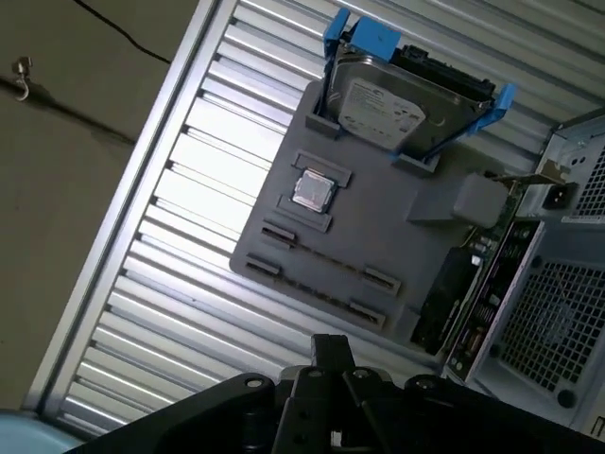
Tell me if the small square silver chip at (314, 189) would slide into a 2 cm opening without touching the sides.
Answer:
Nope.
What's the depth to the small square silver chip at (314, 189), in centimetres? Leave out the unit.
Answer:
35.7
